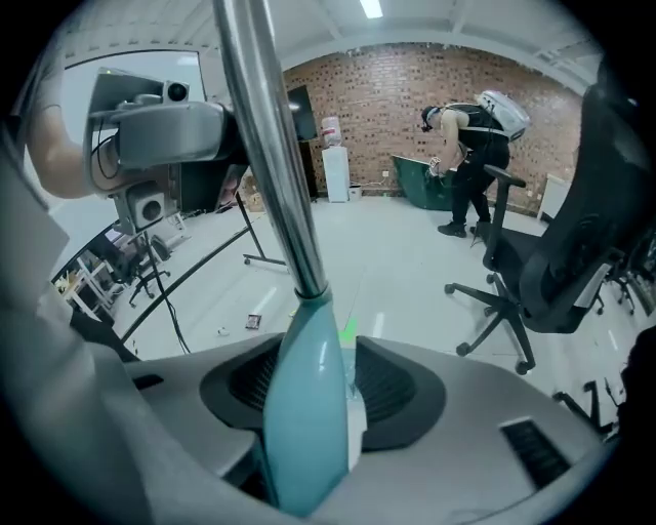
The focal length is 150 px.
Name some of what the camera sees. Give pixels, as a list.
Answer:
- teal grip [305,410]

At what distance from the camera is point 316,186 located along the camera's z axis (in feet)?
8.817

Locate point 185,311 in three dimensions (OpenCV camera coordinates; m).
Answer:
(-1.145, 0.416, 1.003)

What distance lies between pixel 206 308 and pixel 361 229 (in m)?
1.592

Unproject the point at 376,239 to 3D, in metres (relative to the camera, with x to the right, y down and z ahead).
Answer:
(0.501, -0.203, 1.382)

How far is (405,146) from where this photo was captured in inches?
69.97

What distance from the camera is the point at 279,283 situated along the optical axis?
1.119m

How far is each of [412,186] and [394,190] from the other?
0.569 meters

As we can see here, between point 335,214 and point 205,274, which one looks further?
point 335,214

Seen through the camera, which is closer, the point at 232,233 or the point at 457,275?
the point at 457,275

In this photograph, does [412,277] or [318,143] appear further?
[318,143]

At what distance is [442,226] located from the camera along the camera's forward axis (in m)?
1.346

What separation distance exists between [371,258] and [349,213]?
3.266 feet

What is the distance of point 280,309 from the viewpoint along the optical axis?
3.051 ft

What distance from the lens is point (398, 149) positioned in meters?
1.846

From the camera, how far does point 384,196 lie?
236.8 cm

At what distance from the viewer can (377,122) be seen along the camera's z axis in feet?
5.621

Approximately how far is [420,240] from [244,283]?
5.167ft
